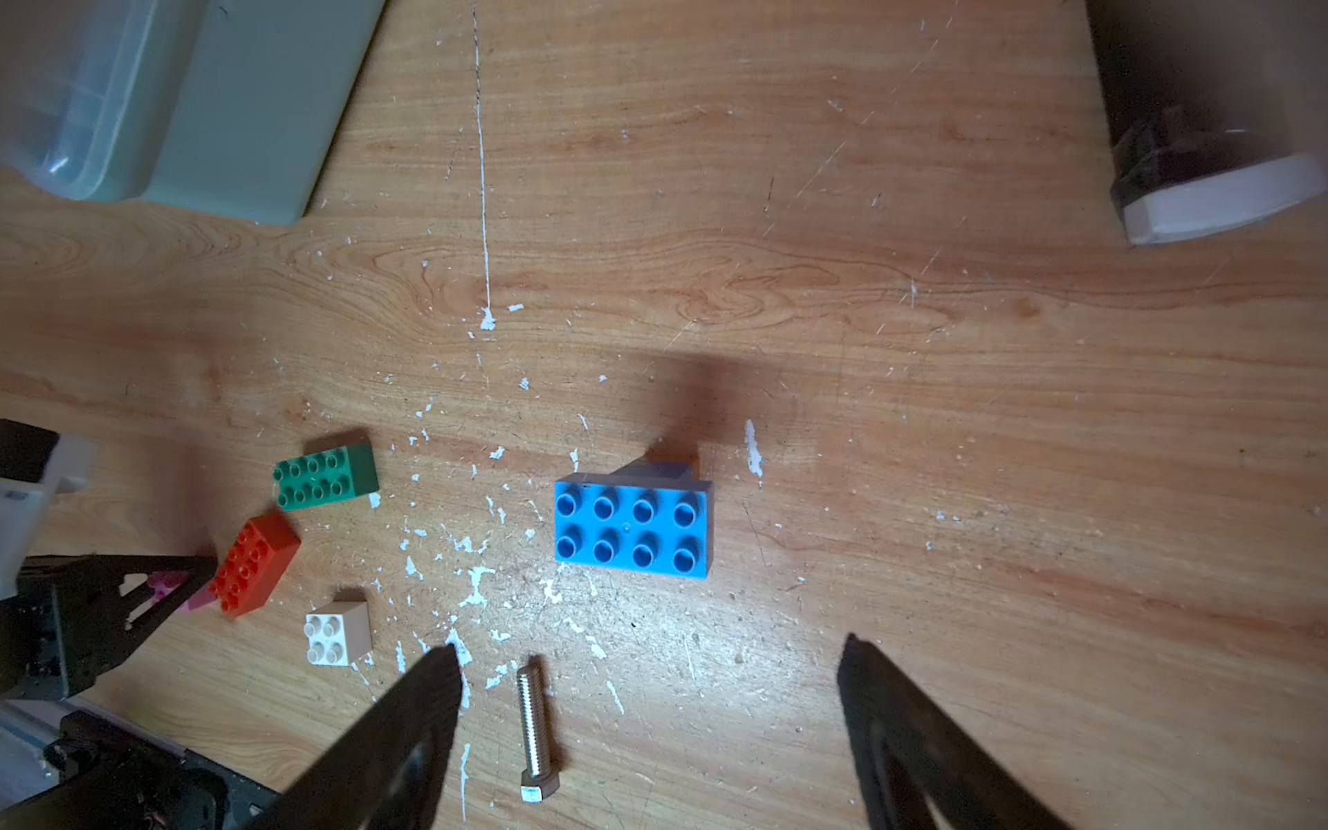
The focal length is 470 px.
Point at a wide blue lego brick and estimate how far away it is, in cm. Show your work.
Location: (629, 523)
Edge pixels: (555, 524), (712, 524)
Span in pixels = 712 - 555 = 157 px
Physical span ≈ 6.4 cm
Distance = focal length × physical span / span in pixels = 470 × 6.4 / 157 = 19.2 cm
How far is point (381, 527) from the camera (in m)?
0.32
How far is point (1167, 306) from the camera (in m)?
0.20
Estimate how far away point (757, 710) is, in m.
0.25
